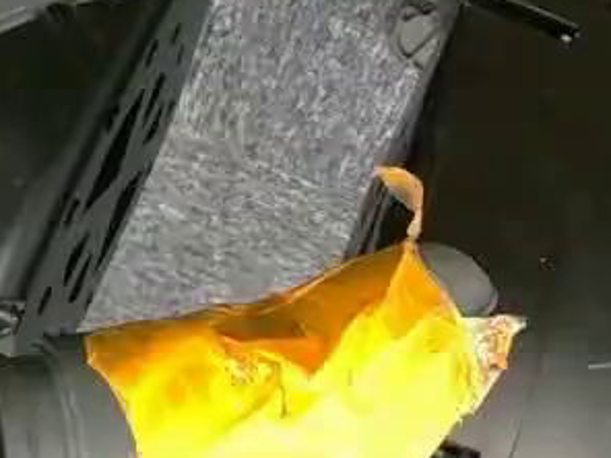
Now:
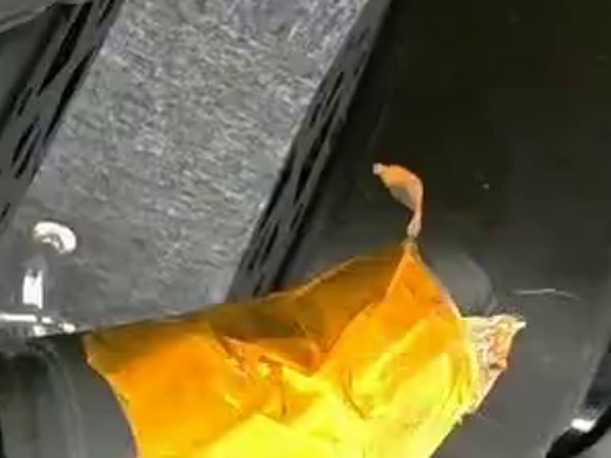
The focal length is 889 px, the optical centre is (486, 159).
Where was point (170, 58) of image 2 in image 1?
[226, 207]
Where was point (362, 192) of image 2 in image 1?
hidden
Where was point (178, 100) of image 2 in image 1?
[236, 247]
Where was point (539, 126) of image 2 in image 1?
[590, 196]
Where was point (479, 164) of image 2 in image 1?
[533, 238]
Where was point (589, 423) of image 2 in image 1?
out of view
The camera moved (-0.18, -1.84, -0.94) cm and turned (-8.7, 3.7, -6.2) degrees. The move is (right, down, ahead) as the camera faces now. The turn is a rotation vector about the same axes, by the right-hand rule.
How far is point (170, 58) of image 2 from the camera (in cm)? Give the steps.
Match in image 1: (226, 207)
Lens distortion: small
With the camera's turn undone = (226, 207) rotated by (8.7, -3.7, 6.2) degrees = (164, 39)
Shift in y = 39 - 58 = -19 px
Pixels from centre = 39 - 159 = -120 px
Depth = (focal length * move down - pixels from centre * move ahead) / shift = (889 * (-1.84) - (-120) * (-0.94)) / (-19) = (-1635.76 - 112.8) / (-19) = -1748.56 / (-19) = 92.0 cm
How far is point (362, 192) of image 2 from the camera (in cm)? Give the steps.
Match in image 1: hidden, so can't triangulate
Estimated depth: about 26.8 cm
